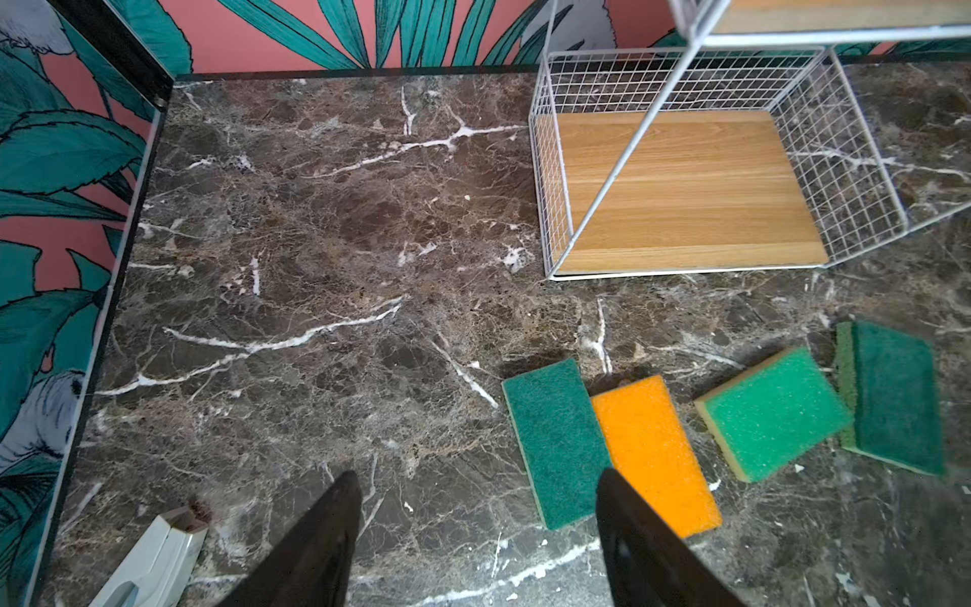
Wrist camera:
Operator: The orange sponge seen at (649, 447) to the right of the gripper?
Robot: yes
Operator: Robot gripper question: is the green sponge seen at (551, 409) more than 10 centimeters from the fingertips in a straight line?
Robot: yes
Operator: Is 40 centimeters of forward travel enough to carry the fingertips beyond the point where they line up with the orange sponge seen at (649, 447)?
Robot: yes
